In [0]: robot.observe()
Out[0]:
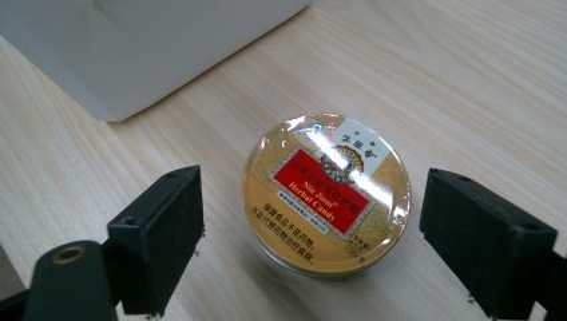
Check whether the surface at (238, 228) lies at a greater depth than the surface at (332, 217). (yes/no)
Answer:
yes
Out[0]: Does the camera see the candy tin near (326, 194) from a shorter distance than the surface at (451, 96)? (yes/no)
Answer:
yes
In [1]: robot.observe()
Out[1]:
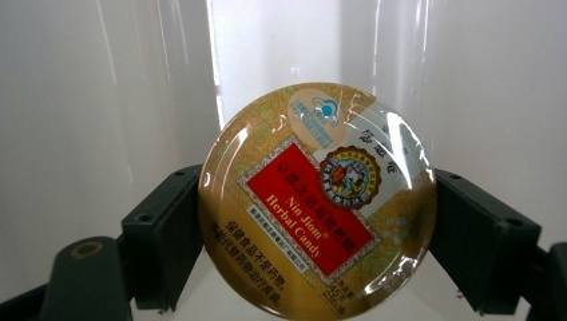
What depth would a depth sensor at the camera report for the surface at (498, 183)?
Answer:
approximately 19.5 centimetres
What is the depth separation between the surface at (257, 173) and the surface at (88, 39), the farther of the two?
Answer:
approximately 8.6 centimetres
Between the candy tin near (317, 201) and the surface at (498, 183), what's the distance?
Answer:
approximately 17.7 centimetres
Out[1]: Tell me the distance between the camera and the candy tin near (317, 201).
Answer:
approximately 8.2 centimetres
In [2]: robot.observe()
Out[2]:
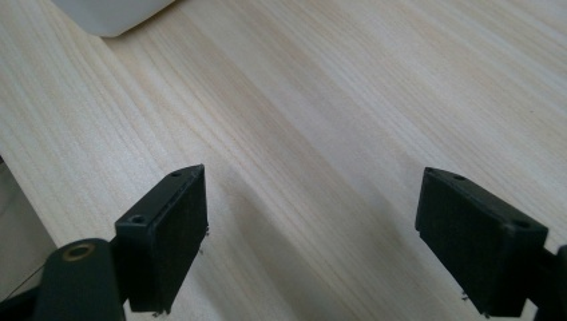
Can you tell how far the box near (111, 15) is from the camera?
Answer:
approximately 12.4 centimetres
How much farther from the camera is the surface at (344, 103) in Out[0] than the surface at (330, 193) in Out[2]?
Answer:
4.7 centimetres
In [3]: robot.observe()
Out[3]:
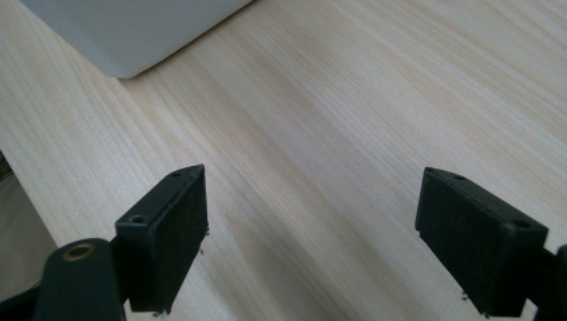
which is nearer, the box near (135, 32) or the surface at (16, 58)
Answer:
the box near (135, 32)
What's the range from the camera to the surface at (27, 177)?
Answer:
approximately 14.2 centimetres
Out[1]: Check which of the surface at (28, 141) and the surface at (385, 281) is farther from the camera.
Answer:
the surface at (28, 141)
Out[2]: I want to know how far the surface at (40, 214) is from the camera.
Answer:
approximately 12.2 centimetres
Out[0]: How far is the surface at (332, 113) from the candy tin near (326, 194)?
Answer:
approximately 6.4 centimetres
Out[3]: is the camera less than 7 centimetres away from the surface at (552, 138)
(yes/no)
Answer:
no
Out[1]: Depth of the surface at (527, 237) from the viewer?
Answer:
approximately 6.3 centimetres
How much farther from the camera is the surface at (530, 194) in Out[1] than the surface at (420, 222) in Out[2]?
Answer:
9.3 centimetres
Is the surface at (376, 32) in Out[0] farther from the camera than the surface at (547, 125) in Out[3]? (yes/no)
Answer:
yes
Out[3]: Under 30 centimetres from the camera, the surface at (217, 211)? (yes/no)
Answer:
yes
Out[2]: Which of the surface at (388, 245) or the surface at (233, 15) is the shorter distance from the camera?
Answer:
the surface at (388, 245)
